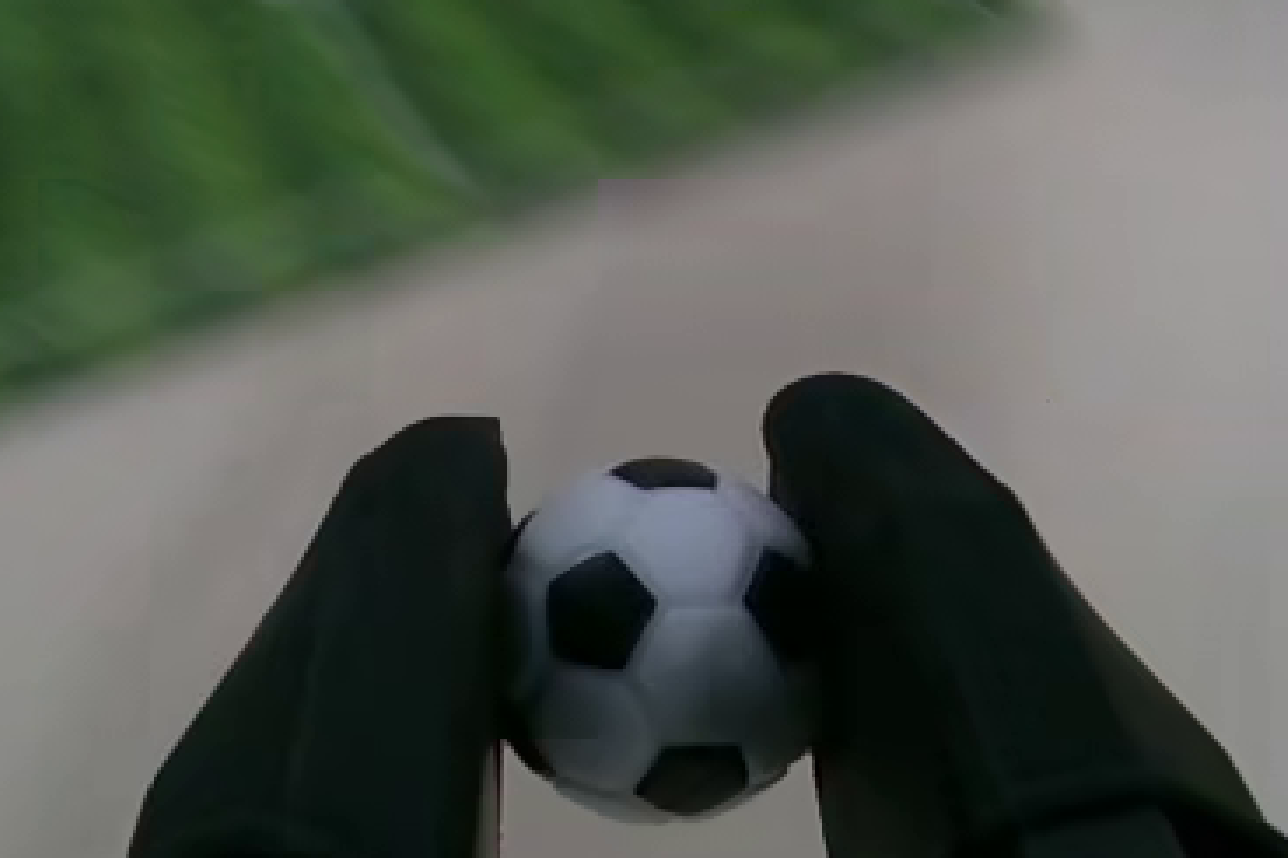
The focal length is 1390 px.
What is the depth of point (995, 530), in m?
0.08
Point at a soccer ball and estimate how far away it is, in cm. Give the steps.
Location: (656, 576)
Endpoints: (661, 460), (661, 817)
Span in pixels = 817 - 460 = 357 px
Actual span ≈ 2.2 cm
Depth = focal length * actual span / span in pixels = 1390 * 2.2 / 357 = 8.6 cm
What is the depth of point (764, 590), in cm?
8.1
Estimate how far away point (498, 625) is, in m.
0.08
